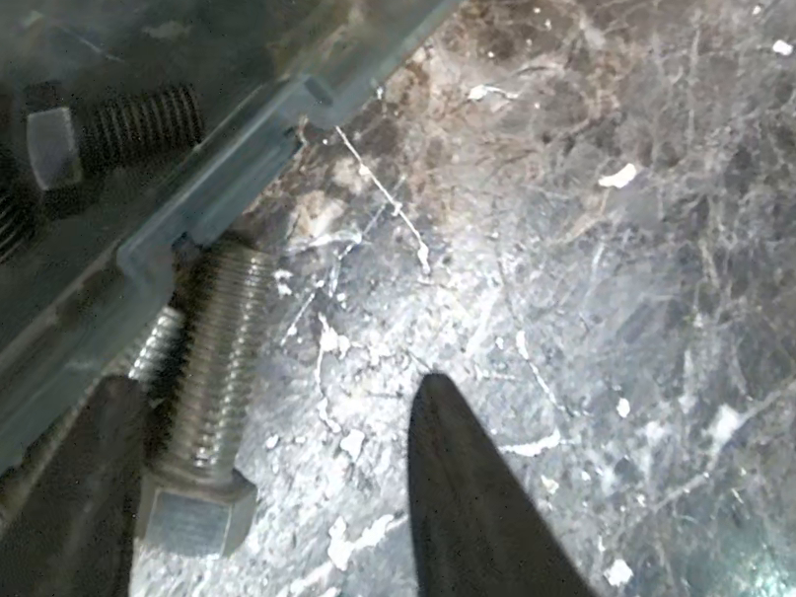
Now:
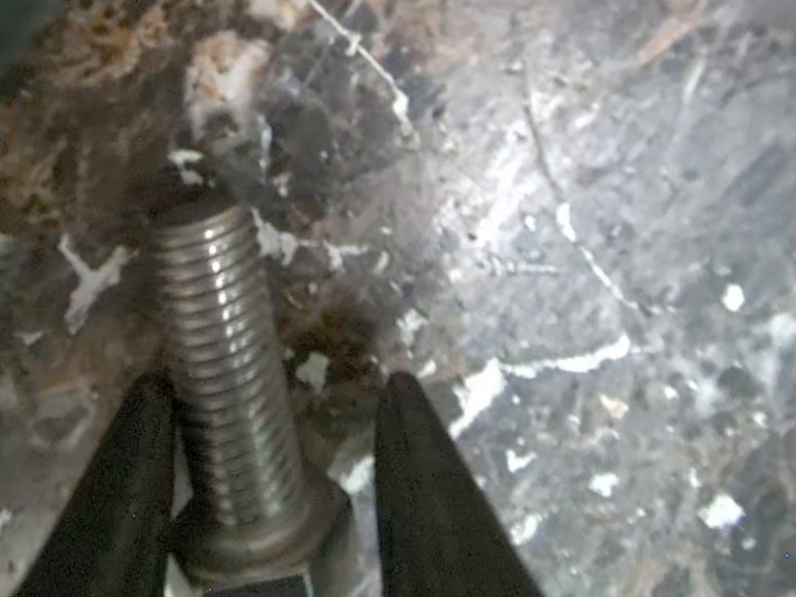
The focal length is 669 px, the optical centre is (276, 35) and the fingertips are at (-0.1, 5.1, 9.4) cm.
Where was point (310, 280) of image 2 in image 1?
[357, 372]
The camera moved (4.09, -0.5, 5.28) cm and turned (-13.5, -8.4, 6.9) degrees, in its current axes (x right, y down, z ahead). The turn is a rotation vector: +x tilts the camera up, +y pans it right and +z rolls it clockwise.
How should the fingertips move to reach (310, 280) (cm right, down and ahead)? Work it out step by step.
In image 1: (357, 372)
Lens distortion: small
With the camera's turn undone = (357, 372) rotated by (13.5, 8.4, -6.9) degrees = (477, 183)
Parallax in x = 477 - 310 = 167 px
Pixels from centre = 477 - 276 = 201 px
Depth = (focal length × move right - pixels from centre × move ahead) / parallax = (669 × 4.09 - 201 × 5.28) / 167 = (2736.21 - 1061.28) / 167 = 1674.93 / 167 = 10.0 cm
Right of the camera ≈ 0.5 cm
Down from the camera ≈ 3.5 cm
Offset = (right, down, depth) - fingertips = (0.5, 3.5, 10.0) - (-0.1, 5.1, 9.4) = (0.6, -1.6, 0.6) cm
Would the fingertips close on that exact spot? maybe
